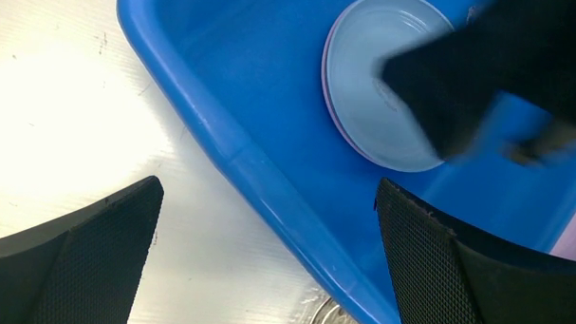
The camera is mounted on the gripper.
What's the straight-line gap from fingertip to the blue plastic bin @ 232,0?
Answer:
~276 millimeters.
